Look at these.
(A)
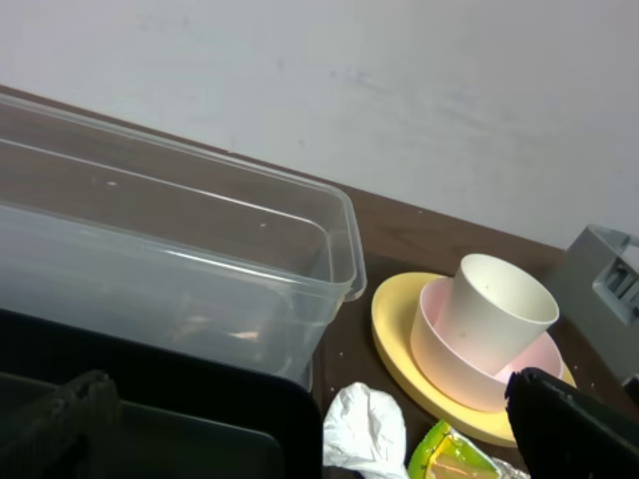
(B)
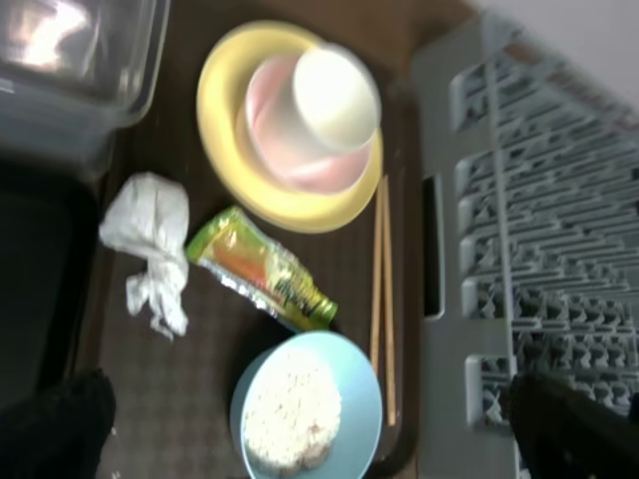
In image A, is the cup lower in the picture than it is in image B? yes
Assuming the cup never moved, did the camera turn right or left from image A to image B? right
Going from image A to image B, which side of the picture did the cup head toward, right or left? left
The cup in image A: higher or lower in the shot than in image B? lower
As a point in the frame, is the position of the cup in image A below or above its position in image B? below
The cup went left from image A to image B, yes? yes
